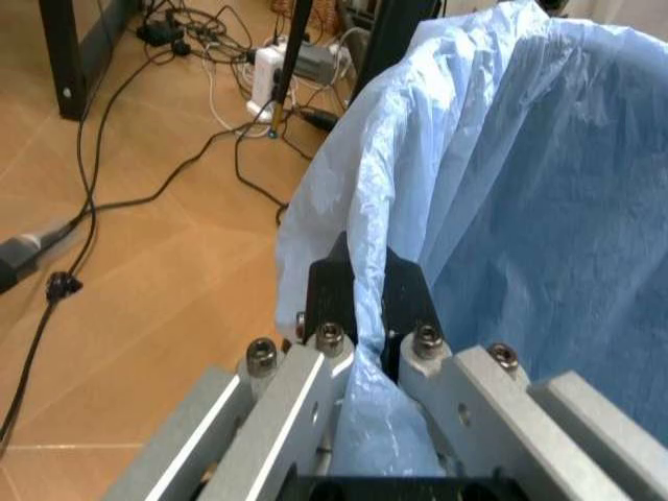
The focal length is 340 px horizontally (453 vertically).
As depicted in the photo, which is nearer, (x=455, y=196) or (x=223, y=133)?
(x=455, y=196)

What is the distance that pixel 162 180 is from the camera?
0.86 m

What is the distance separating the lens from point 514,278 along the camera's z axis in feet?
0.64

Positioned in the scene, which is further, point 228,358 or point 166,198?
point 166,198

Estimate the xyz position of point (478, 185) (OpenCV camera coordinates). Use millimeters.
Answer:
(77, -27, 180)

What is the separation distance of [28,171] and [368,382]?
98.3 centimetres

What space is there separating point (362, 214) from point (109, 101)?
1.16 meters

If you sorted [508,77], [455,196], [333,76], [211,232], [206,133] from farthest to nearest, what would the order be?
[333,76] → [206,133] → [211,232] → [455,196] → [508,77]

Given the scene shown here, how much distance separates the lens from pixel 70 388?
0.54 m

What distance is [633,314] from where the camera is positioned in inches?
6.57

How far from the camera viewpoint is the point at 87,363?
0.56 metres

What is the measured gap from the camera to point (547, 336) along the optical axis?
189 mm

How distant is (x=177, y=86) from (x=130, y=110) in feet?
0.66

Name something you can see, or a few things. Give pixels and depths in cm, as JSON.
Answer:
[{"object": "crinkled light-blue bag", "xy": [521, 167], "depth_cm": 17.8}]

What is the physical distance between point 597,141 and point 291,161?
3.193 feet

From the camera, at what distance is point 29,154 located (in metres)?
0.79

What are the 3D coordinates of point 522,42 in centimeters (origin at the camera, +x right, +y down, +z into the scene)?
(8.5, -7.1, 15.2)

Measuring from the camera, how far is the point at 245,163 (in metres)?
1.01
